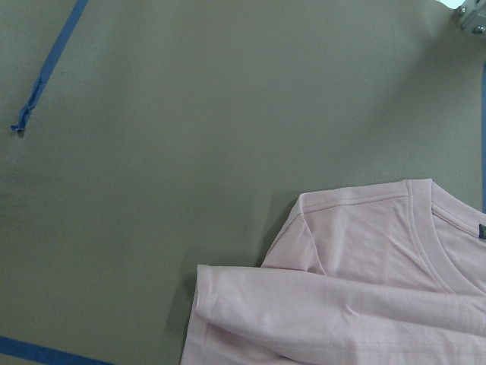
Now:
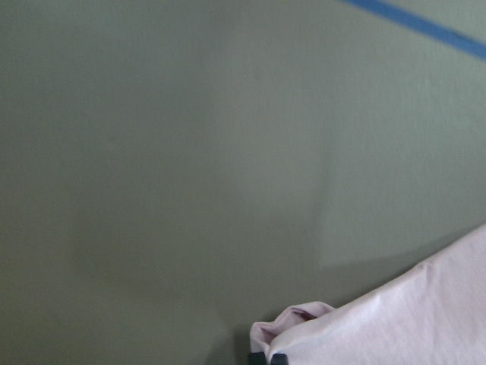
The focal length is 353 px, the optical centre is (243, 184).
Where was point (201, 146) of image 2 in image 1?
out of view
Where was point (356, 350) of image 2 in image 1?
out of view
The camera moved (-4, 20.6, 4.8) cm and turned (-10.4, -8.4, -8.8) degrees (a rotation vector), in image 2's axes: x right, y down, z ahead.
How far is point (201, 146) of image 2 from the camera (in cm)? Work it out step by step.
In image 1: out of view, so can't triangulate
Depth ~ 20.0 cm
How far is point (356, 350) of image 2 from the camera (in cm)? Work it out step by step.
In image 1: out of view, so can't triangulate
Depth ~ 18.5 cm
